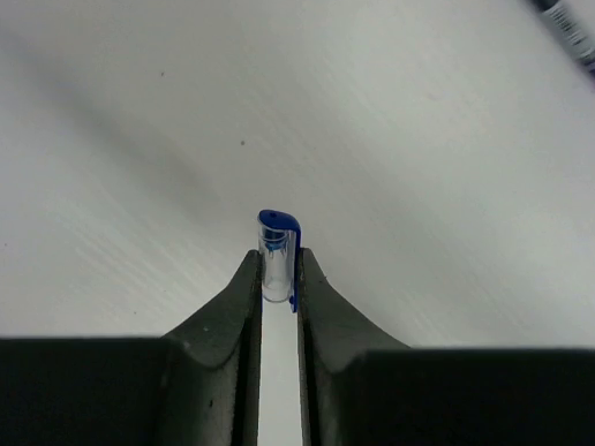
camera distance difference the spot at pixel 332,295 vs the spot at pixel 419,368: 7 cm
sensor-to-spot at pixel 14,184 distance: 19 cm
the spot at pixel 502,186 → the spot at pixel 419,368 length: 22 cm
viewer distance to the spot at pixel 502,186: 23 cm
